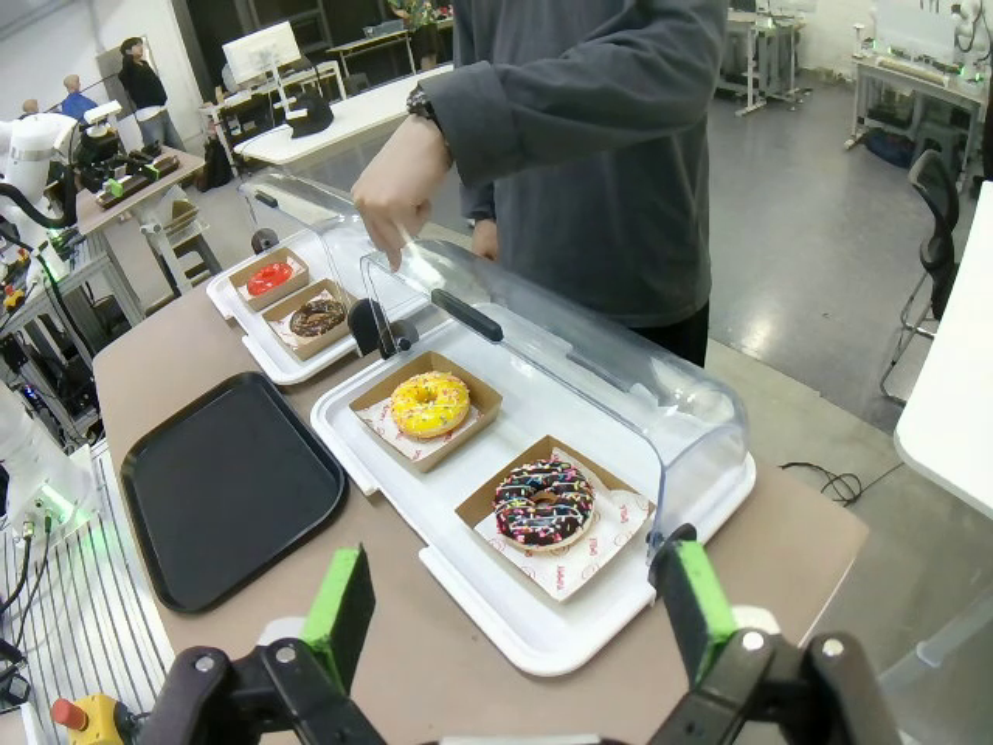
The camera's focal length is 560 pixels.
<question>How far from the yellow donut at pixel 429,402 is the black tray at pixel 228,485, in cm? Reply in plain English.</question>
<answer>Measured point to point, the black tray at pixel 228,485 and the yellow donut at pixel 429,402 are 27.6 cm apart.</answer>
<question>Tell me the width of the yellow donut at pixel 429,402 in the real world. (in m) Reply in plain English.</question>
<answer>Width-wise, the yellow donut at pixel 429,402 comes in at 0.092 m.</answer>
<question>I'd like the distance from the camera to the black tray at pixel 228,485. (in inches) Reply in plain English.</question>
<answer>Along the camera's viewing axis, the black tray at pixel 228,485 is 25.0 in out.</answer>
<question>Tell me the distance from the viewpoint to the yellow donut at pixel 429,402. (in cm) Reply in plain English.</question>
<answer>From where the picture was taken, the yellow donut at pixel 429,402 is about 64.0 cm away.</answer>
